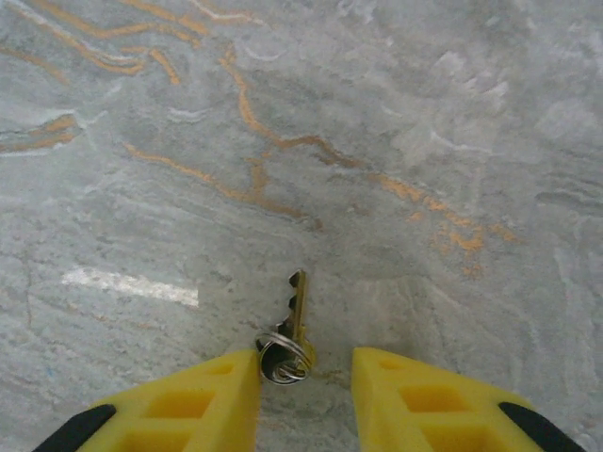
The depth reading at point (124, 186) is 3 in.
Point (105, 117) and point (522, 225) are 4 in apart.
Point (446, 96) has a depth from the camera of 3 in.
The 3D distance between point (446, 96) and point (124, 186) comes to 3 in.
